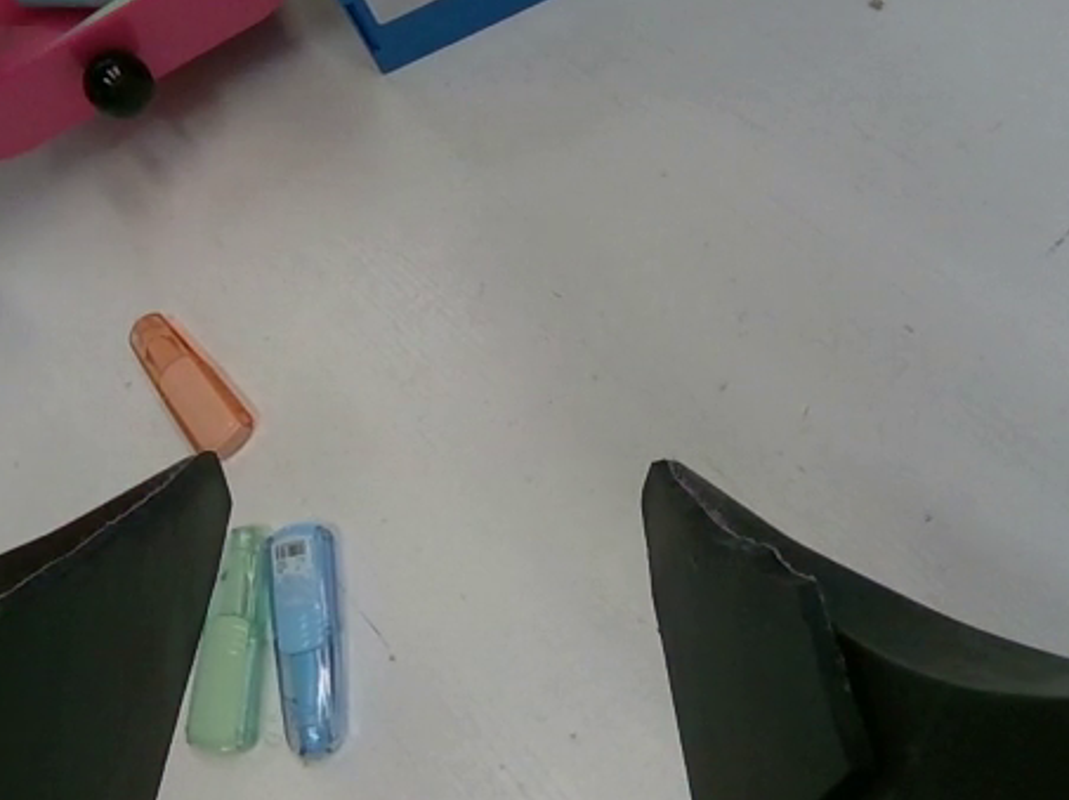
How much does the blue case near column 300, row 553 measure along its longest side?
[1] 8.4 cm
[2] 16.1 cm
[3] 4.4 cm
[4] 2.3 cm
1
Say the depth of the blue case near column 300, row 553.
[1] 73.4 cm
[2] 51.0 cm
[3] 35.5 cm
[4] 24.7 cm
3
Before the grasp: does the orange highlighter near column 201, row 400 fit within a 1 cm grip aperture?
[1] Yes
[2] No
2
